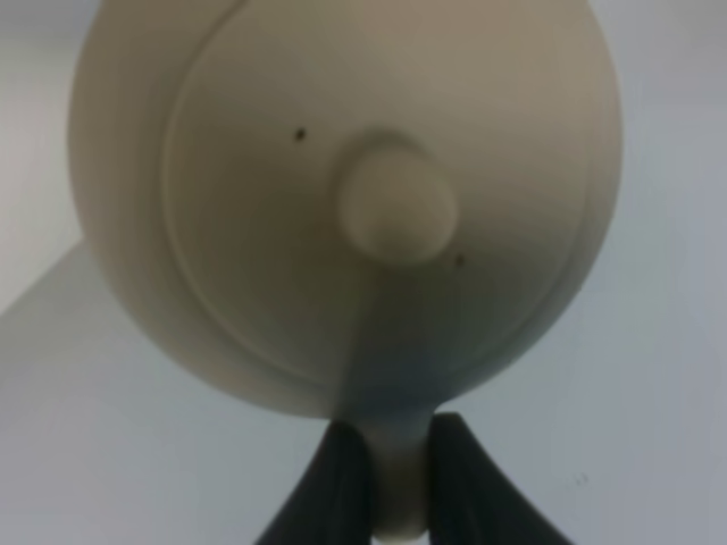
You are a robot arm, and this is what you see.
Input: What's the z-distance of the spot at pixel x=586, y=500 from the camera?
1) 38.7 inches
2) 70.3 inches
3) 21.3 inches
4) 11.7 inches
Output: 4
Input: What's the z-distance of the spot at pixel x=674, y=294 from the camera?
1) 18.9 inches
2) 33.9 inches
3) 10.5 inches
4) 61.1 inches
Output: 3
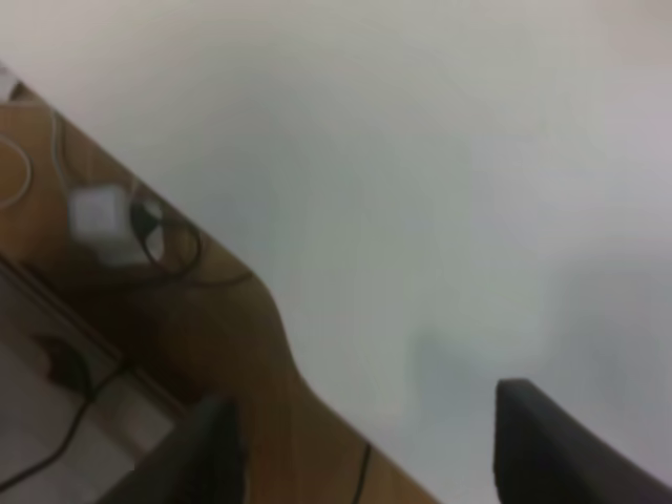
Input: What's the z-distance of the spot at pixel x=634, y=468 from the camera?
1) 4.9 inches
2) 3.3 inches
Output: 2
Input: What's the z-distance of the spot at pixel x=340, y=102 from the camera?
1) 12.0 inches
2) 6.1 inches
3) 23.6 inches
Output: 1
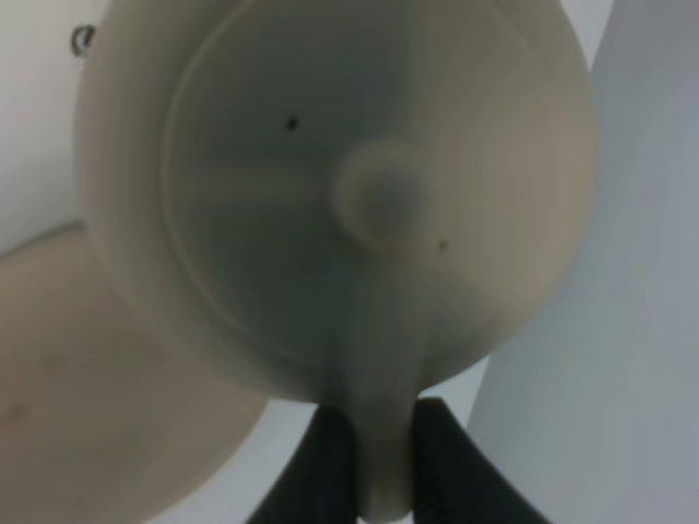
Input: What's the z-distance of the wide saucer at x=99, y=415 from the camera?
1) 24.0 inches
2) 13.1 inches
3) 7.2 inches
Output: 3
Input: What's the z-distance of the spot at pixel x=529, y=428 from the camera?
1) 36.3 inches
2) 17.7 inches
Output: 2
